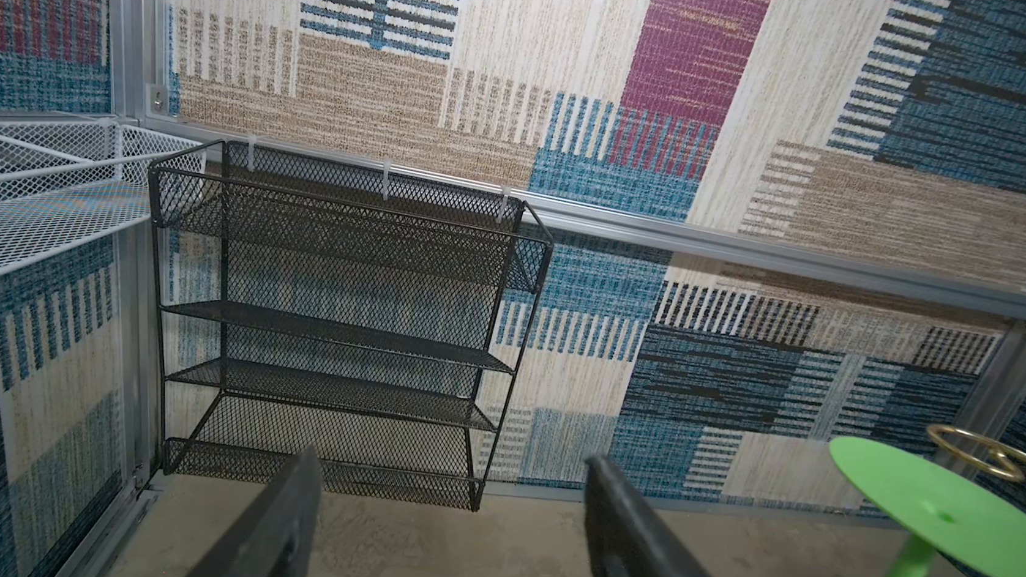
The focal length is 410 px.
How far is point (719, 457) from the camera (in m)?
0.648
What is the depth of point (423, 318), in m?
0.528
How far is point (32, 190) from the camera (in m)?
0.278
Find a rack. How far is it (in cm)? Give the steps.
Location: (316, 282)
Endpoints: (160, 301), (491, 342)
Size in pixels = sqrt((491 - 160)^2 + (342 - 301)^2) = 334 px
True size: about 40.7 cm
Depth = focal length * true size / size in pixels = 410 * 40.7 / 334 = 50.0 cm
